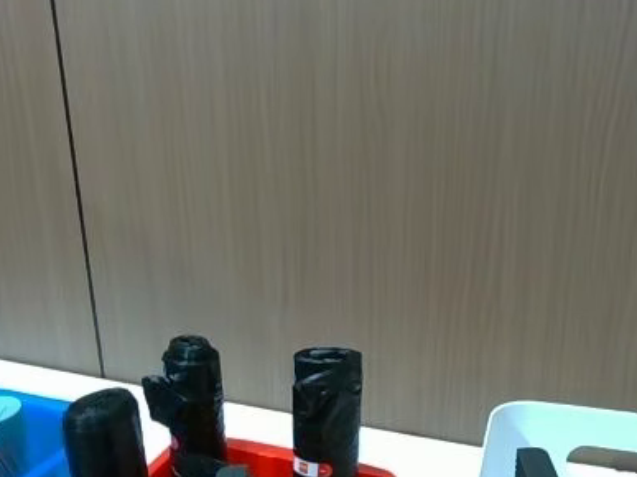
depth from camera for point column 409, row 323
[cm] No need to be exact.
About 60 cm.
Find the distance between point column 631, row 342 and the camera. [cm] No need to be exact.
Somewhere near 53 cm.
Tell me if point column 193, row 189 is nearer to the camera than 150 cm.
Yep.
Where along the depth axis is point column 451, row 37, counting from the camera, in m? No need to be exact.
Looks like 0.52 m.
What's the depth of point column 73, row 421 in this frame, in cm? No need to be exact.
That's 36 cm.
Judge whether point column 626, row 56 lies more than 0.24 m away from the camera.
Yep.
